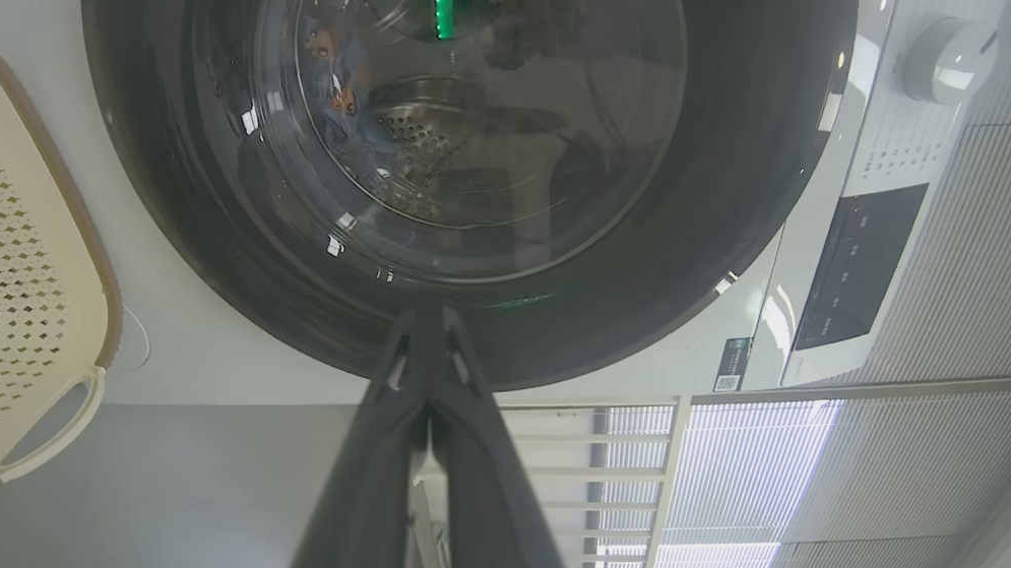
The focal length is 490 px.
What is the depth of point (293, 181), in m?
0.375
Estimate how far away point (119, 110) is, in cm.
31.6
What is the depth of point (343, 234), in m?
0.398
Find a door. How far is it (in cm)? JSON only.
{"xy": [178, 133], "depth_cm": 32.6}
